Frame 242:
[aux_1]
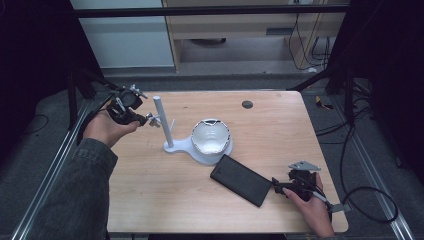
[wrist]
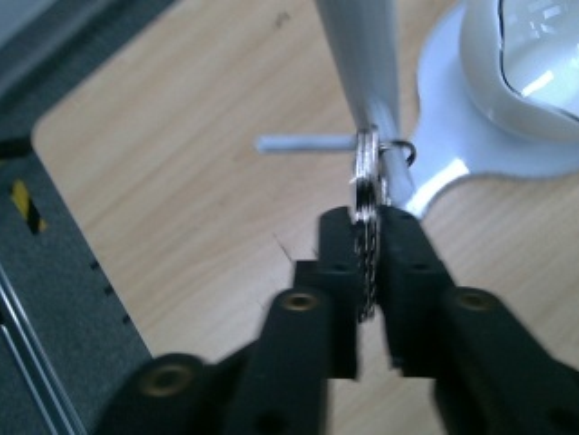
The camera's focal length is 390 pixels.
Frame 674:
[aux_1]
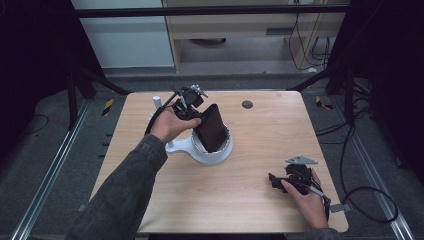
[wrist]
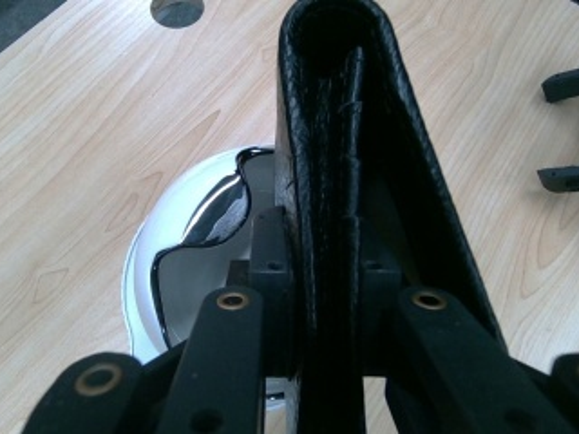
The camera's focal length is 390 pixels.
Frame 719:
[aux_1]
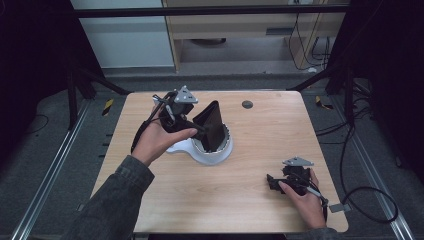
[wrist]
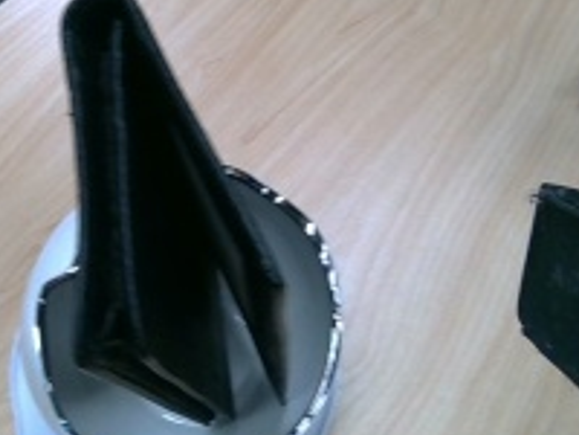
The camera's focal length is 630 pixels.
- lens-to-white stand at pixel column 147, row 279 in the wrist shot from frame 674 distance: 0.17m
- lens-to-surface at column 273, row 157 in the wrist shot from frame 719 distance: 0.39m
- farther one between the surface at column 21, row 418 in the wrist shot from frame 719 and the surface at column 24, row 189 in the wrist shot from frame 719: The surface at column 24, row 189 in the wrist shot from frame 719
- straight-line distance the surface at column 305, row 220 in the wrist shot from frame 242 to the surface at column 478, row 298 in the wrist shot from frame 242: 0.26m
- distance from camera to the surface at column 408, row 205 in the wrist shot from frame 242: 0.30m
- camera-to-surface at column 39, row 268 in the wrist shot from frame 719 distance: 0.24m
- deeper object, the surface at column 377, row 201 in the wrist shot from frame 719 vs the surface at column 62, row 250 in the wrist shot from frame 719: The surface at column 377, row 201 in the wrist shot from frame 719
